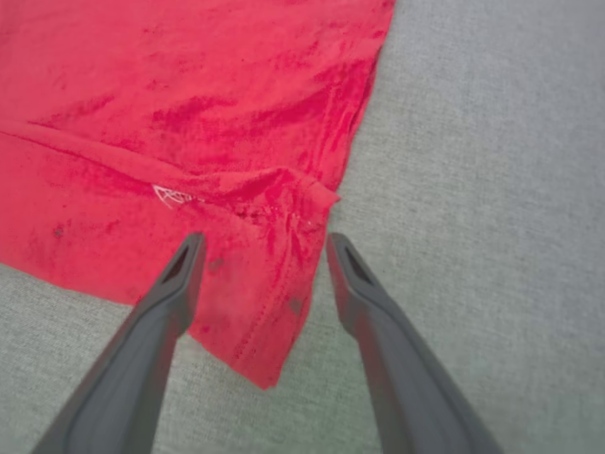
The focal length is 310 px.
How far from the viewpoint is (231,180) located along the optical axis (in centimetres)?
14.5

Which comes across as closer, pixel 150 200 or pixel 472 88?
pixel 150 200

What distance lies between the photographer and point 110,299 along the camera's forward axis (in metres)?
0.132

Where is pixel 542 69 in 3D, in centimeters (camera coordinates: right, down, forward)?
(15.3, -10.1, 21.2)

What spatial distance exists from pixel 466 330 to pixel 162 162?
164 mm

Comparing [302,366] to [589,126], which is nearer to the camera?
[302,366]

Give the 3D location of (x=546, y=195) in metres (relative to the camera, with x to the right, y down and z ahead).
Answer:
(0.129, -0.017, 0.178)

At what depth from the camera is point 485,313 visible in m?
0.153

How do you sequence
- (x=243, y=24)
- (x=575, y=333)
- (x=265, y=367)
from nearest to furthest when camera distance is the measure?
(x=265, y=367) → (x=575, y=333) → (x=243, y=24)

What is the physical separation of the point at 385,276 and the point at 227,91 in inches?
5.04

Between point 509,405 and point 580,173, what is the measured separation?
0.433 ft

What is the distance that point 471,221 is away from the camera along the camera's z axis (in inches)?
6.56

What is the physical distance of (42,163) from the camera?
0.468 feet

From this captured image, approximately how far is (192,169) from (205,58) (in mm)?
75

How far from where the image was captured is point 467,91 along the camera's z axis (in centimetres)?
19.5

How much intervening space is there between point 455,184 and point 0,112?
0.256 meters

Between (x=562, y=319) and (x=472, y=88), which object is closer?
(x=562, y=319)

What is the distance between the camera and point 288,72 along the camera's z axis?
17.6cm

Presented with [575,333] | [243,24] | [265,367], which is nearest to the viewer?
[265,367]

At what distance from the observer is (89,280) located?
5.21 inches

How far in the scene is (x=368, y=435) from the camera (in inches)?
5.24

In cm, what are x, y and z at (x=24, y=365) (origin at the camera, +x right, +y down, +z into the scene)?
(-12.7, 6.4, 12.3)

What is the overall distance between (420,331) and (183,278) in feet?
0.365
